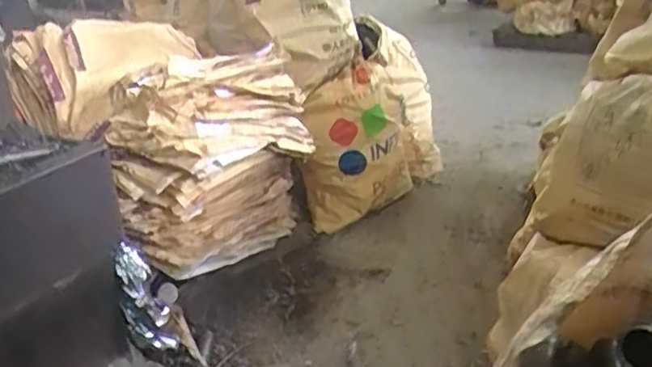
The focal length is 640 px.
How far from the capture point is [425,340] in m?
1.451

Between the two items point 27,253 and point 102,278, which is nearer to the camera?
point 27,253

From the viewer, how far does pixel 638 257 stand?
2.741 feet

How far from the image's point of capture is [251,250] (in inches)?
59.82

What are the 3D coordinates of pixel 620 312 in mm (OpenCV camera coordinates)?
(381, 167, 829)

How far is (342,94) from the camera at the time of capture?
1.750 metres

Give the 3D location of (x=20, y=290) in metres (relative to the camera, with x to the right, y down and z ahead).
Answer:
(-0.524, 0.184, 1.103)

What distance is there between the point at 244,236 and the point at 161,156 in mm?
337

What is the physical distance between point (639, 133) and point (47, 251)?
1.031 meters

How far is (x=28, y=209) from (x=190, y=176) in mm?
305

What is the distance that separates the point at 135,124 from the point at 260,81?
1.005 ft

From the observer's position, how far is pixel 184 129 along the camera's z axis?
1.264 meters

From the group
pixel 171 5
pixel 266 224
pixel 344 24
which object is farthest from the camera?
pixel 171 5

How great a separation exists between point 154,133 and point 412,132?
982 millimetres

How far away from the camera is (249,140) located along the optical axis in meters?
1.301

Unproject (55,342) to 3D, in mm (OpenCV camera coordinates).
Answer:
(-494, 290, 1172)

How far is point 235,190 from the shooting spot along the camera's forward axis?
1.396 metres

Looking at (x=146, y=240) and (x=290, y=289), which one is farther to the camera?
(x=290, y=289)

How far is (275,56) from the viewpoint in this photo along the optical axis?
1.588m

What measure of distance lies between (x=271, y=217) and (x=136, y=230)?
40.3 cm

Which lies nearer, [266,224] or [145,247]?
[145,247]

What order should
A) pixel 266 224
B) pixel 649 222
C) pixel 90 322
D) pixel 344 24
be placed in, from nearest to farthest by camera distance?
pixel 649 222 → pixel 90 322 → pixel 266 224 → pixel 344 24

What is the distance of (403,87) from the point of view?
6.523 ft
